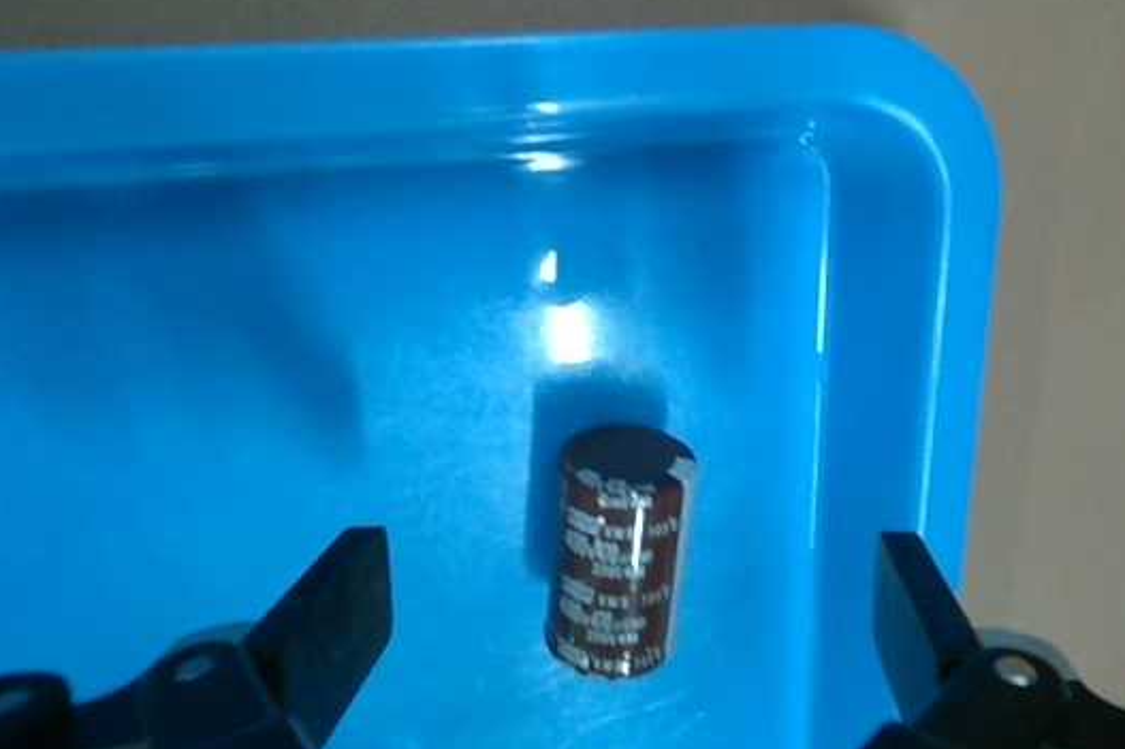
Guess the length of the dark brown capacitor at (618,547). 2.1 in.
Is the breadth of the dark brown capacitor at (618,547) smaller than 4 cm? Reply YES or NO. YES.
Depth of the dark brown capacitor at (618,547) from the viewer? 6.5 in.
